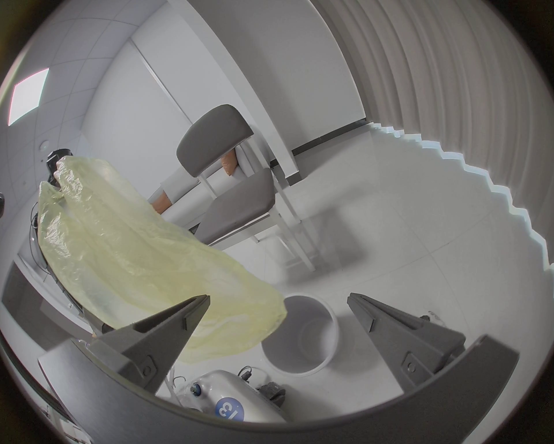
Input: For the log: distance between the surface at (348, 126) and the surface at (355, 92)?
Output: approx 45 centimeters
Input: Say which is nearer to the lens: the surface at (348, 126) or the surface at (362, 335).
Output: The surface at (362, 335).
Input: Say the depth of the surface at (261, 87).
Output: Around 136 centimeters.
Input: I want the one farther from the camera, the surface at (147, 146) or the surface at (354, 93).
Output: The surface at (147, 146) is the more distant one.
Input: Distance from the surface at (147, 146) to the surface at (362, 335)?
Output: My estimate is 306 centimeters.
Input: How far back from the lens is the surface at (309, 227)?
Output: Close to 91 centimeters.
Input: Camera-to-surface at (355, 92) range?
Output: The surface at (355, 92) sits about 132 centimeters away.
